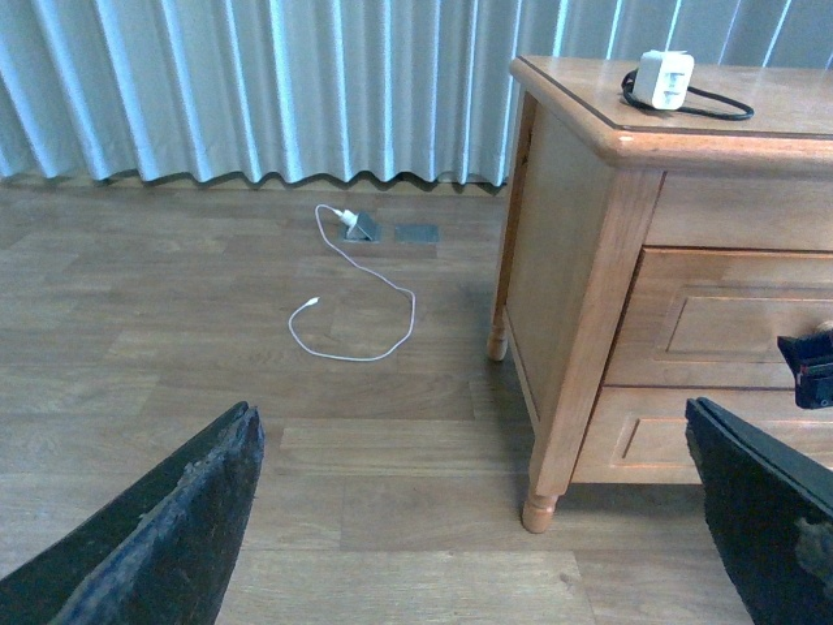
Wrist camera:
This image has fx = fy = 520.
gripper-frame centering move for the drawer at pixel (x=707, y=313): 254 millimeters to the right; 162 millimeters down.
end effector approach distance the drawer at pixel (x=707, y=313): 329 millimeters.
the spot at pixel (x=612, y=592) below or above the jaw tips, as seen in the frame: Below.
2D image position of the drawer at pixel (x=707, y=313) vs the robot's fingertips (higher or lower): Higher.
